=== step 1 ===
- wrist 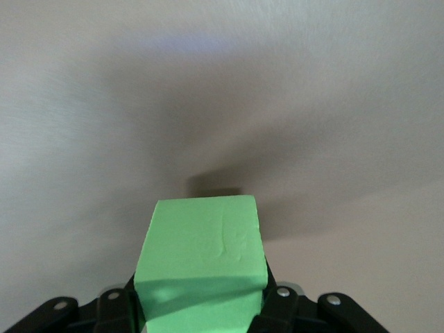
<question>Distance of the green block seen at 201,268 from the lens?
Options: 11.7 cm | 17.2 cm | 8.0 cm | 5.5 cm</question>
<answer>11.7 cm</answer>
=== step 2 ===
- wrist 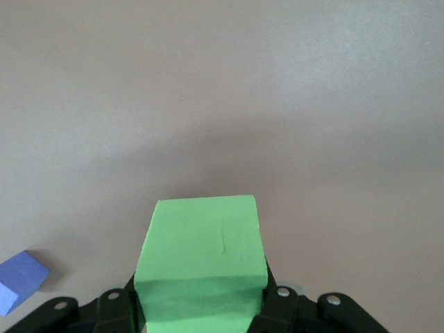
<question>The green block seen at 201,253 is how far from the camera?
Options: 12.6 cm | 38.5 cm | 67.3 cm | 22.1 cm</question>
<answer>12.6 cm</answer>
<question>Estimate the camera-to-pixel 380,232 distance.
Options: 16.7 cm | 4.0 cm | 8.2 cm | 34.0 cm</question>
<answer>34.0 cm</answer>
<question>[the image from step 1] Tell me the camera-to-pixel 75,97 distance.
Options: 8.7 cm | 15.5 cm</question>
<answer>15.5 cm</answer>
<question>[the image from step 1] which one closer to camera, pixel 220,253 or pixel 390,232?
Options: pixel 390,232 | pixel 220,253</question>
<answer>pixel 220,253</answer>
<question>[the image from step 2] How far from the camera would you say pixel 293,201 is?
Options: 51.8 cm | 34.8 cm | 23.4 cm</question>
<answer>34.8 cm</answer>
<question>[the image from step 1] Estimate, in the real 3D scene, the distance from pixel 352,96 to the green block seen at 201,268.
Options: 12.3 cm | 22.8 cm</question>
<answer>12.3 cm</answer>
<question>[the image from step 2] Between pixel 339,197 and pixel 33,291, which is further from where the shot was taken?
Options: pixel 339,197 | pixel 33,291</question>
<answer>pixel 33,291</answer>
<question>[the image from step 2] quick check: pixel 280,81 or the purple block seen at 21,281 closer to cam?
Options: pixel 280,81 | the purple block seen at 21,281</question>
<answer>pixel 280,81</answer>
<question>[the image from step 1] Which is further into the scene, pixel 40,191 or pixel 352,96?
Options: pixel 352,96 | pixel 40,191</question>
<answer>pixel 40,191</answer>
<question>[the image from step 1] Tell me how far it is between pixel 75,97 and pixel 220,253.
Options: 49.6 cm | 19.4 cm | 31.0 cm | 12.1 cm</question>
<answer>12.1 cm</answer>
